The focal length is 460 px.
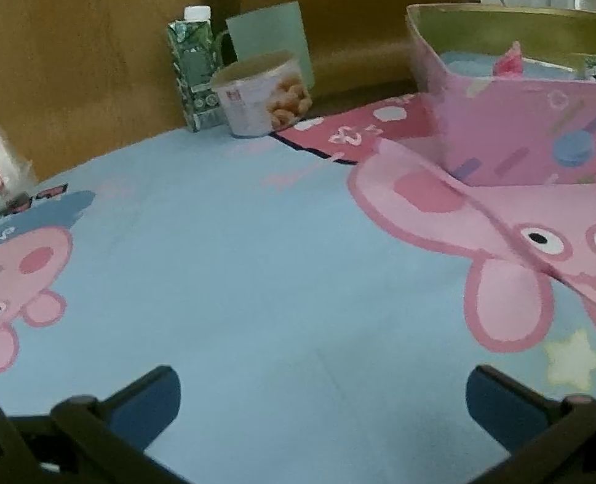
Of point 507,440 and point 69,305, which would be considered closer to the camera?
point 507,440

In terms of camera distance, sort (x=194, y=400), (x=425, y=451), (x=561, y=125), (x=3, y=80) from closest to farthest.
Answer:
(x=425, y=451) < (x=194, y=400) < (x=561, y=125) < (x=3, y=80)

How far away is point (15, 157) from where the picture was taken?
368 millimetres

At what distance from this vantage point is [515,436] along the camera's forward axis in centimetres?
9.3

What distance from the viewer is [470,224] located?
0.708ft

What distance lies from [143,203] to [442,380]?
0.242 meters

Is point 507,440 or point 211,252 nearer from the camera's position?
point 507,440

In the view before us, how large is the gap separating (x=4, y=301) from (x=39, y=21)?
320 millimetres

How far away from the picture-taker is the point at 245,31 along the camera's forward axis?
42.9 cm

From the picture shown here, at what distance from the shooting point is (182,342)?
193mm

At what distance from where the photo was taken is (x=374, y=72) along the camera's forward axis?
480 millimetres

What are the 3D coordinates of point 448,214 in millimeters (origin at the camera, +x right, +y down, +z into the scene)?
(77, -14, 224)

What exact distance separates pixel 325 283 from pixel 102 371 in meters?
0.110

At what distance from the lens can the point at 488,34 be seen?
0.459m

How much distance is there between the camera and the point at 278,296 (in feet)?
0.678

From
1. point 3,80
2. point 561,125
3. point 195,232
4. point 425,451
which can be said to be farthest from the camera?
point 3,80

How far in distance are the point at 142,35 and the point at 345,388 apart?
17.45 inches

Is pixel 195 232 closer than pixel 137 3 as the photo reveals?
Yes

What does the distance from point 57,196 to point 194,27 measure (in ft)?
0.679

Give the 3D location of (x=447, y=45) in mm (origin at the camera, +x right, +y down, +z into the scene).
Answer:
(170, -229, 472)

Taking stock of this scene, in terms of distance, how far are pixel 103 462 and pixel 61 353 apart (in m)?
0.159

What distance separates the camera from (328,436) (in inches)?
5.71

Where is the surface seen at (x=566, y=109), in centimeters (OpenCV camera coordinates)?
(14.7, -7.5, 21.2)
